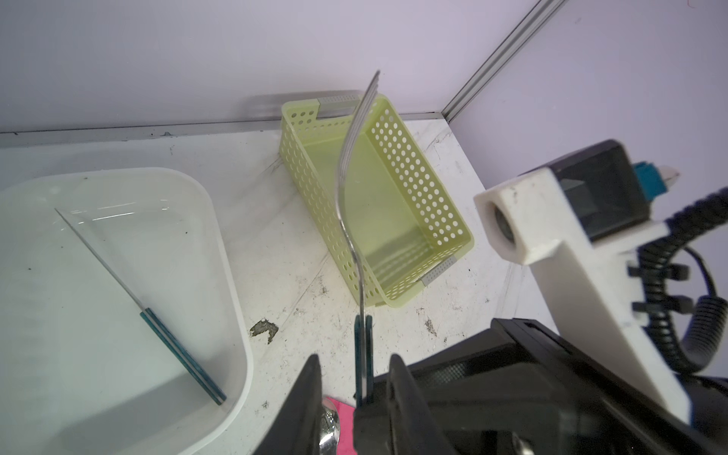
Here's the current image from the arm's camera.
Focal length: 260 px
The fingertips would come level with the pale green perforated basket at (307,176) after a forward move of 28 cm.
Right now, the teal-handled knife at (173,343) is 25 cm from the gripper tips.
From the hand's current position, the pale green perforated basket at (307,176) is to the left.
